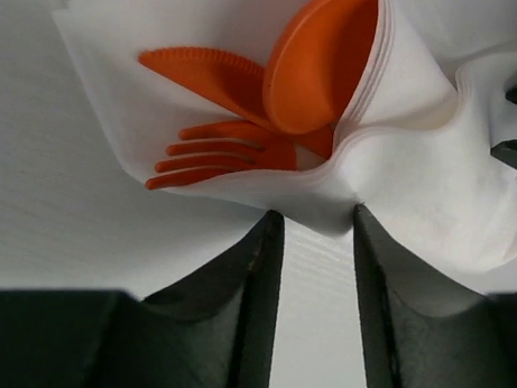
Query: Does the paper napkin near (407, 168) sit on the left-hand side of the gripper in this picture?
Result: Nope.
